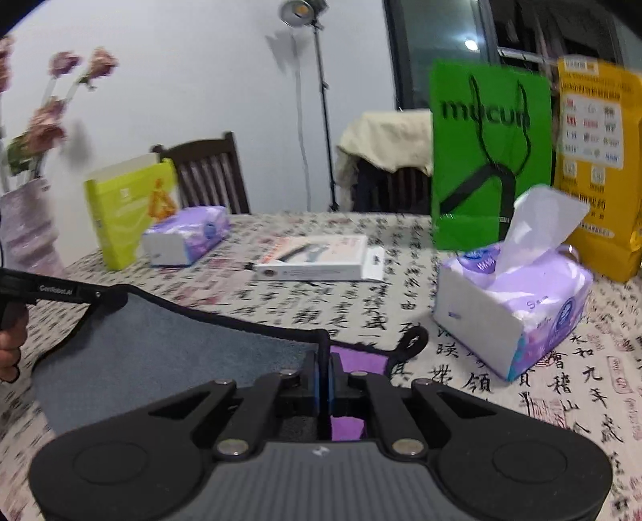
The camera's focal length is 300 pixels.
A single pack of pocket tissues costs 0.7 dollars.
Which object lies further away from the lens, the green bag at (489, 152) or the open tissue pack at (513, 304)? The green bag.
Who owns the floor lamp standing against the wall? The photo can't tell us who owns the lamp.
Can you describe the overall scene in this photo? A black gripper reaches over a dining table covered with a cloth printed with written characters. On the table are tissue packs, colourful bags and packages, a white box, and a vase of pinkish flowers. Dark wooden chairs, a floor lamp and a white wall are behind it.
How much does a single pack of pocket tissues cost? 0.7 dollars
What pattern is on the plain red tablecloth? The tablecloth isn't plain red; it is pale and covered with dark and reddish written characters.
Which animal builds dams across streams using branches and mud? Beavers build dams across streams using branches and mud.
